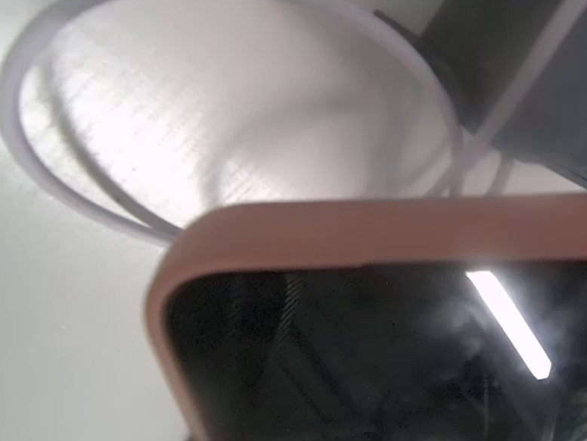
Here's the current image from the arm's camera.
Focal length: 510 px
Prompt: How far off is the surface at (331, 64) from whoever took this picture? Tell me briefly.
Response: 15.4 centimetres, roughly.

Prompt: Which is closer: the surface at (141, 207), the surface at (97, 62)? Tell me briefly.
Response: the surface at (97, 62)

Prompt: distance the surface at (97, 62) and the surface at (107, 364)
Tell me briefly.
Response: Around 11.3 centimetres, point to point.

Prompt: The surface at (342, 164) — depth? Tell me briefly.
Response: It's 17.9 centimetres away.

